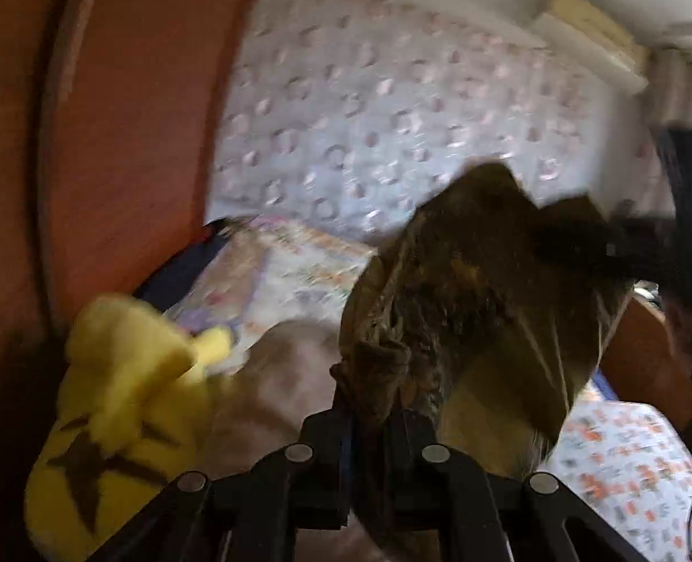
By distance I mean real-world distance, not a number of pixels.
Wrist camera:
Q: Determine the distance from the spot at x=441, y=171 to the spot at x=378, y=40.
A: 86 centimeters
Q: Work out how far the spot at x=599, y=82 is from the camera's viewpoint.
A: 160 centimeters
Q: What's the camera depth reading for the spot at x=356, y=226?
A: 206 centimeters
Q: Which is further into the scene, the spot at x=441, y=171 or the spot at x=378, y=40?
A: The spot at x=441, y=171
